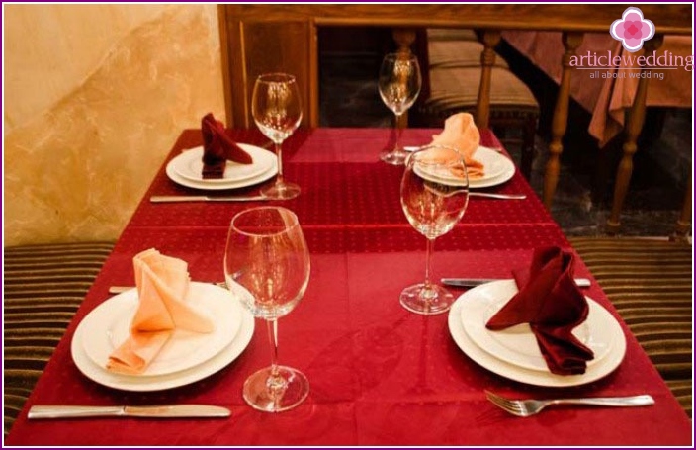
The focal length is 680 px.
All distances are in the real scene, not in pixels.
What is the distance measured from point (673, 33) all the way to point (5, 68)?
175 centimetres

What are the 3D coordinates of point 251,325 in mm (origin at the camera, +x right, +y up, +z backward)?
(-123, -129, -873)

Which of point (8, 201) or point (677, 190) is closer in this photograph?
point (8, 201)

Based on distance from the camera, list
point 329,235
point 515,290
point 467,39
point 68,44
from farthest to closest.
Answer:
point 467,39 → point 68,44 → point 329,235 → point 515,290

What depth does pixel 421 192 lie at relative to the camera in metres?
0.98

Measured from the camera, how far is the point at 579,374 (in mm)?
787

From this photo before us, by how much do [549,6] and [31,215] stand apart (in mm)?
1563

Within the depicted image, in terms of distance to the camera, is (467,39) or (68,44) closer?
(68,44)

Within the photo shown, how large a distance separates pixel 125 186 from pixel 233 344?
4.42ft

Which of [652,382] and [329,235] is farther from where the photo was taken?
[329,235]

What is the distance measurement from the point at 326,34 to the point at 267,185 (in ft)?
15.2

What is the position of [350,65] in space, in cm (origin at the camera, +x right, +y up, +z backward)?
(2, 135, -580)

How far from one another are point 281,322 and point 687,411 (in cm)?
70

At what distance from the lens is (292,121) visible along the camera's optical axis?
1.34 metres

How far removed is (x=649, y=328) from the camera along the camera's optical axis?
53.4 inches

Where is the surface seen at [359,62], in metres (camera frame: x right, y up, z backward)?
(0.10, 1.39, -5.84)

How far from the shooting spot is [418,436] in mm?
729

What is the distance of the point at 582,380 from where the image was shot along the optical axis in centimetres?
78

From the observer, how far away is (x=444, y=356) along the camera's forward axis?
2.79 feet

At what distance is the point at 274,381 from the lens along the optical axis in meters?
0.79

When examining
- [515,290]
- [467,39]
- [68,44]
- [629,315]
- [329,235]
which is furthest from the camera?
[467,39]

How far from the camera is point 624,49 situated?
2.76 metres

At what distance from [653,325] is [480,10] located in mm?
900
